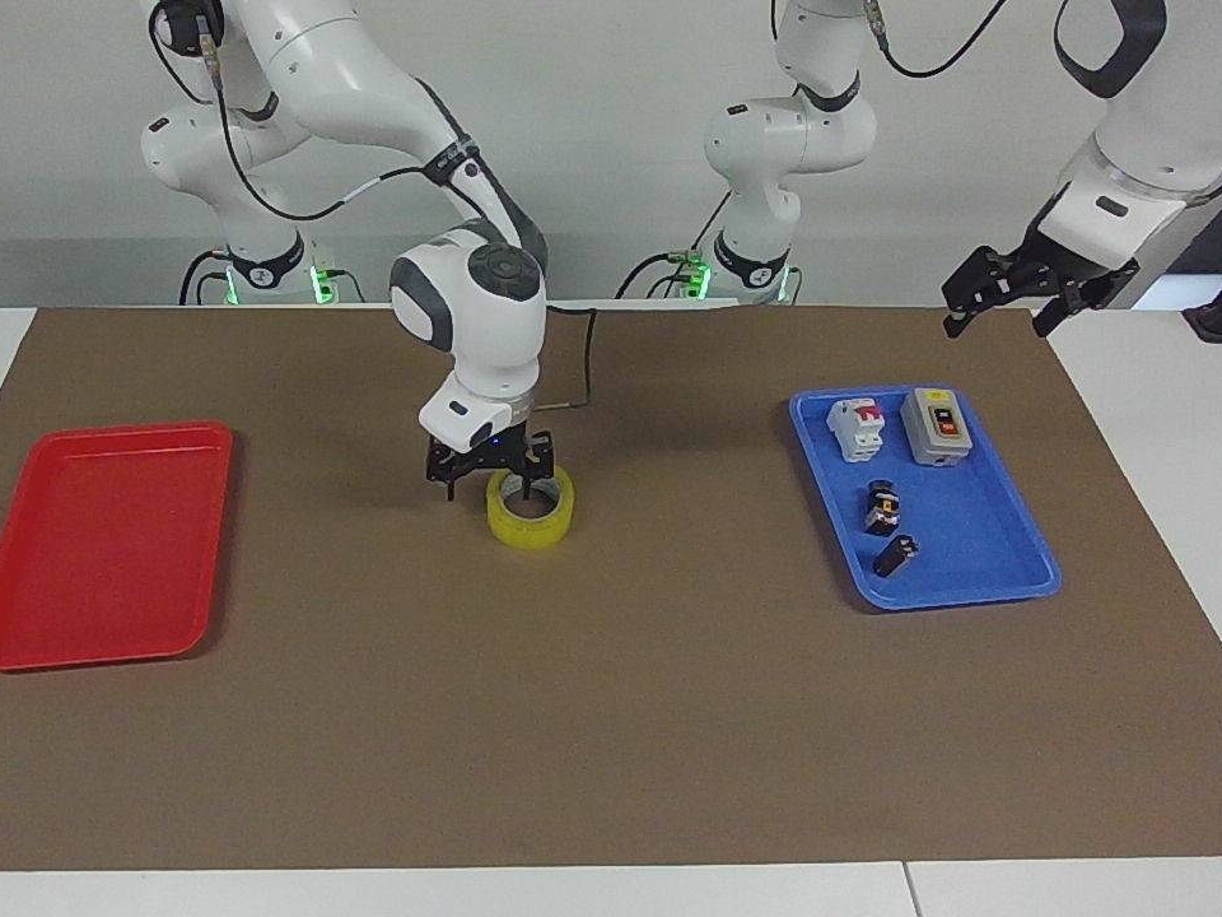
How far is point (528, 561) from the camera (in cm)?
98.6
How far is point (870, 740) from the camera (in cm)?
85.9
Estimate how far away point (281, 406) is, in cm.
112.5
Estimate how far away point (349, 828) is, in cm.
79.9
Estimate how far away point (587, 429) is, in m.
1.109
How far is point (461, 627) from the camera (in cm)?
92.8
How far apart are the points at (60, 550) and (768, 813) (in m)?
0.883
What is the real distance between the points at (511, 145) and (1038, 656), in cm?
135.1
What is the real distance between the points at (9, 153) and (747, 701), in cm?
179.7
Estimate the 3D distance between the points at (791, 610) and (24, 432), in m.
1.049
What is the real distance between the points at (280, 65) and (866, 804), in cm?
94.5
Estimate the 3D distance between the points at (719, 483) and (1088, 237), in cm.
54.5
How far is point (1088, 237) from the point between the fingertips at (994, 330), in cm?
20.7
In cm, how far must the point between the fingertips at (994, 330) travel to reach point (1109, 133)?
22.8
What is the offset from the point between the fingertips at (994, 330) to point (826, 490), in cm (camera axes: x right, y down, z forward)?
-6.3, 16.8, 25.6
